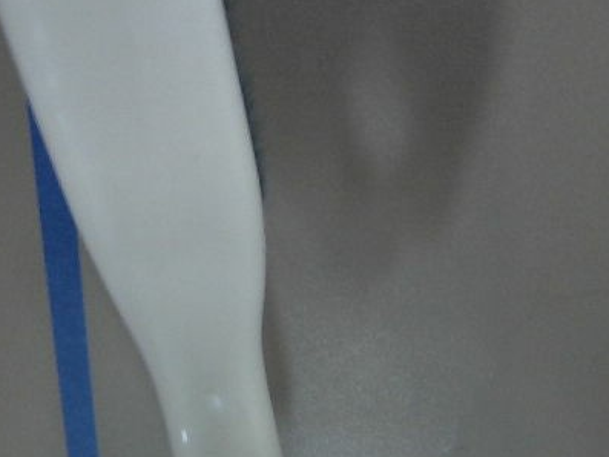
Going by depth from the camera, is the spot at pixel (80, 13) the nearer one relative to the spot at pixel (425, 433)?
Yes.
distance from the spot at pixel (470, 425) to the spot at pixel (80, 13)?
About 16.6 cm.
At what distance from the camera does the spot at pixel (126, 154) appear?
About 17.0 cm.
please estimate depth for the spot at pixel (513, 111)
About 18.5 cm.
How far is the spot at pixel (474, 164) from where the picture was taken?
About 19.0 cm.
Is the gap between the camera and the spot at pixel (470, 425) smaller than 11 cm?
No.
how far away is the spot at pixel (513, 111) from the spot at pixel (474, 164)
About 1.6 cm.
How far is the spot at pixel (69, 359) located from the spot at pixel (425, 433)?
About 11.4 cm.
